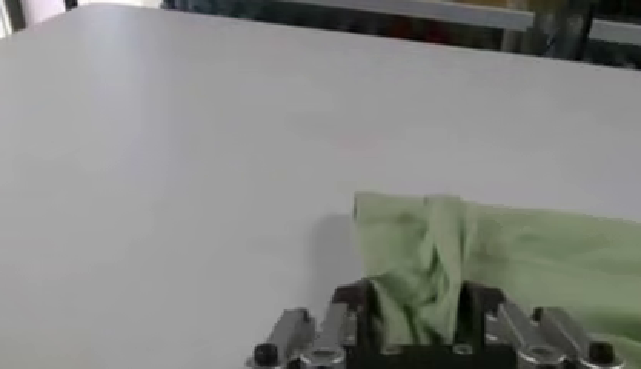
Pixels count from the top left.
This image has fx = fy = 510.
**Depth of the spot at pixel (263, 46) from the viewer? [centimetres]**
50.5 centimetres

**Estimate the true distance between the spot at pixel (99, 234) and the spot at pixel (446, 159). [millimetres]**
217 millimetres

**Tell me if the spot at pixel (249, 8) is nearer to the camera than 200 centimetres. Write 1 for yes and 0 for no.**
1

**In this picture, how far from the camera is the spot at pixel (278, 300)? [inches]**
9.3 inches

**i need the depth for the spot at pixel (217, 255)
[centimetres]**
26.0 centimetres

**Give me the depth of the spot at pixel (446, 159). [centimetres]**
34.8 centimetres

